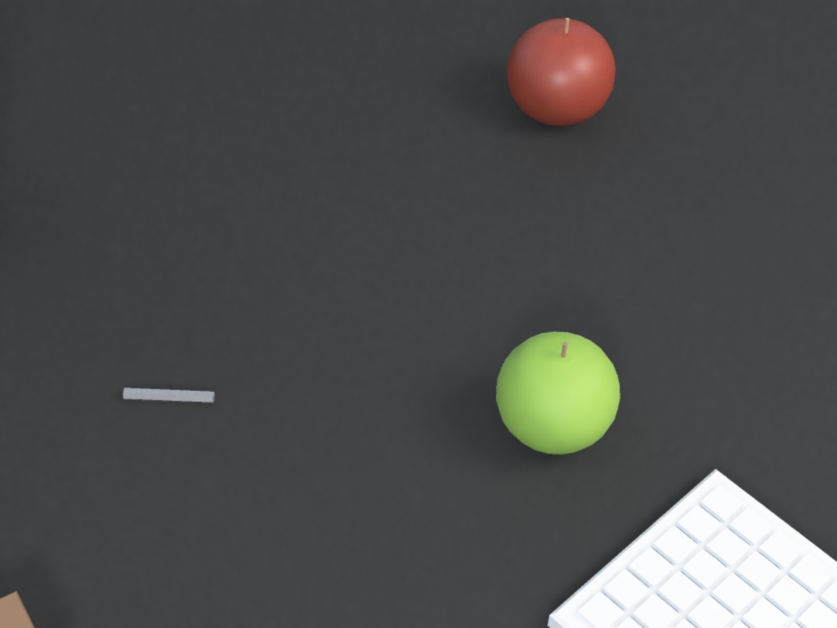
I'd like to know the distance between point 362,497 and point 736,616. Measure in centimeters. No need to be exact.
20
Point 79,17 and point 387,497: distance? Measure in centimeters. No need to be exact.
48
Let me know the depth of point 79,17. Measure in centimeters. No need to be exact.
103
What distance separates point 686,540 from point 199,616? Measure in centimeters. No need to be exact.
25
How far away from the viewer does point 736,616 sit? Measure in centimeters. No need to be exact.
69
